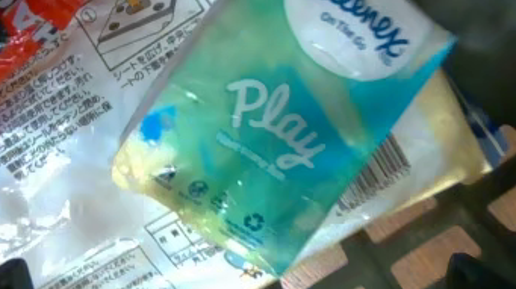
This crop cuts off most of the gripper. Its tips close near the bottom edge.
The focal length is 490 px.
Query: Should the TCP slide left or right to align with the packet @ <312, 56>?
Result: right
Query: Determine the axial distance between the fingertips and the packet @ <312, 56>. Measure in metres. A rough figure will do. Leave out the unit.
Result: 0.04
